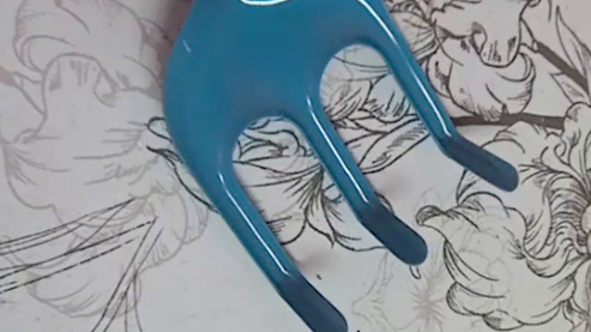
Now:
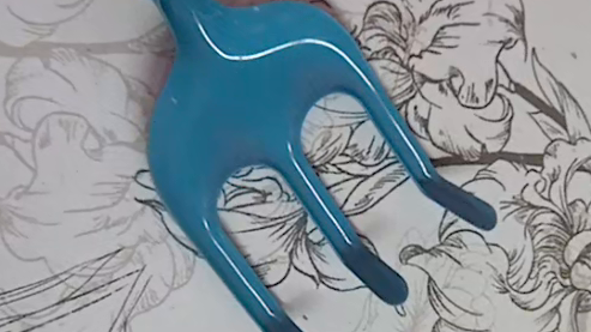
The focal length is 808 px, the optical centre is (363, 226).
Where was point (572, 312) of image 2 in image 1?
[587, 280]
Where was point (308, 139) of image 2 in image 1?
[327, 92]
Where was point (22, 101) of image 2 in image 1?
[32, 40]
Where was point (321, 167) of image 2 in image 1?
[340, 121]
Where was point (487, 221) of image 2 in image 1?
[507, 183]
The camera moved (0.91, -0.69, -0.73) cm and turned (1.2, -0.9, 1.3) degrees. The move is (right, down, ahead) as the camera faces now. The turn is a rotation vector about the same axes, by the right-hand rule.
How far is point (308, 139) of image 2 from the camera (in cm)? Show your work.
Same point in image 1: (327, 92)
Lens distortion: small, but non-square pixels can throw off triangulation
Depth by eye ≈ 24.5 cm
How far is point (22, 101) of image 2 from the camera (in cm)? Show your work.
Same point in image 1: (32, 40)
Lens distortion: small, but non-square pixels can throw off triangulation
Depth by eye ≈ 21.4 cm
